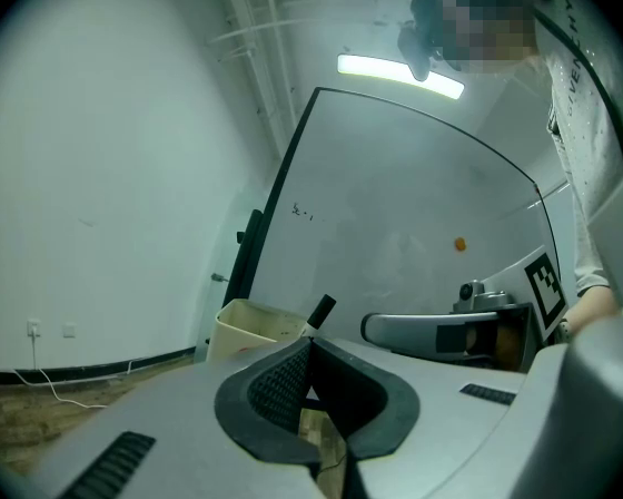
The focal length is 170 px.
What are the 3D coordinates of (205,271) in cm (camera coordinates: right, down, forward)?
(-122.0, 24.2, 172.5)

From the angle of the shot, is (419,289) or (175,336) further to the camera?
(175,336)

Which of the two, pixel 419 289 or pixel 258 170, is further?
pixel 258 170

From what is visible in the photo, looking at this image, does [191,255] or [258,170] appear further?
[258,170]

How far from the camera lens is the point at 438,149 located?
0.418 metres

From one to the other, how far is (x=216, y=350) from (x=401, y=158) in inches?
21.68

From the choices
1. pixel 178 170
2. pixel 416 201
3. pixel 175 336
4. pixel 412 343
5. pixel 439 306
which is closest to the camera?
pixel 412 343

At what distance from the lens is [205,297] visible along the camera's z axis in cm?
176.4

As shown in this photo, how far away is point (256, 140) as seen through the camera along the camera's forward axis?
2.216 metres

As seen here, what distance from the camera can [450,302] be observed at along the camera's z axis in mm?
283

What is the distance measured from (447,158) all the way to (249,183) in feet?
7.893

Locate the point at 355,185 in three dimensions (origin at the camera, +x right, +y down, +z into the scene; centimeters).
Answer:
(9.7, -14.3, 35.5)

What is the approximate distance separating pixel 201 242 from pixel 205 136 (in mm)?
1112

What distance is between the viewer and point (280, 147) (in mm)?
2540

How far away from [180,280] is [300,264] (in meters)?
1.724

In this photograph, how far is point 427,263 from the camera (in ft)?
1.009

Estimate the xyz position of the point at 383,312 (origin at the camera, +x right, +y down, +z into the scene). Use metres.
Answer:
(0.130, 0.113, 0.279)

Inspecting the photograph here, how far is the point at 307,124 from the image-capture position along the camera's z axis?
421 mm

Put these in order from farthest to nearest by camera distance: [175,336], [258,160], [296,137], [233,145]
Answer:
[258,160] → [233,145] → [175,336] → [296,137]

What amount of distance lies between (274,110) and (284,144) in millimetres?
593

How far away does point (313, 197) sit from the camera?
1.124 ft

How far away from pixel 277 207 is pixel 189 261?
1676mm

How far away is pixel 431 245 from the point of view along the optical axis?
12.57 inches
